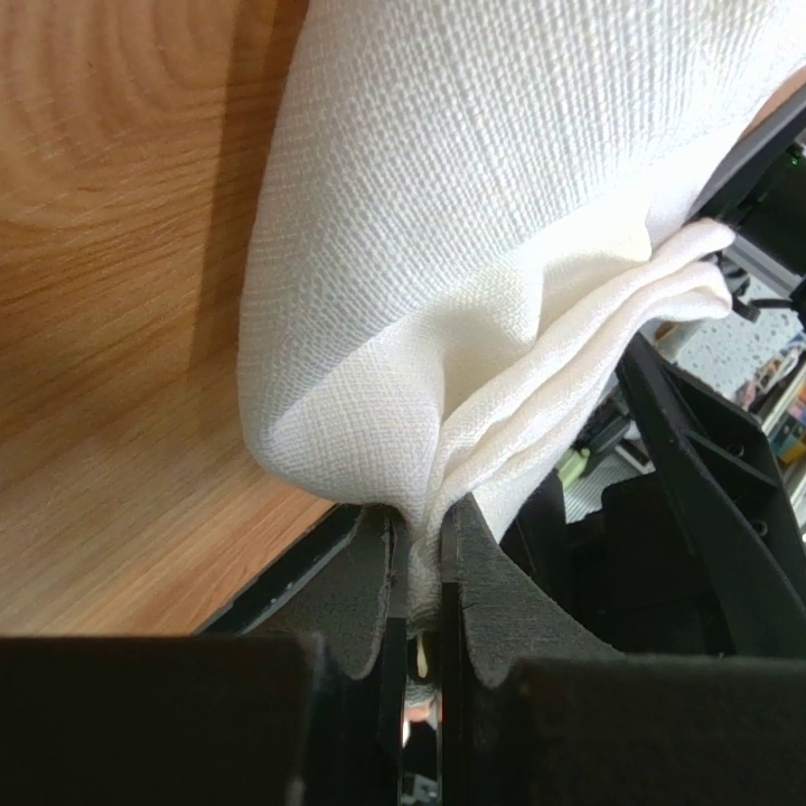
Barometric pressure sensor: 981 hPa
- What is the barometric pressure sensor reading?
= The barometric pressure sensor reads 981 hPa.
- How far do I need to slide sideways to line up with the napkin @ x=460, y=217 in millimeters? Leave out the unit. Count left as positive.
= -4
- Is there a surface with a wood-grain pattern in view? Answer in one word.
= Yes
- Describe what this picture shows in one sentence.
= A dark gripper is pinching a folded white cloth over a wood-grain surface, with black equipment and a cluttered background off to the right.
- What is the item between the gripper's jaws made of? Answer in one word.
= Fabric
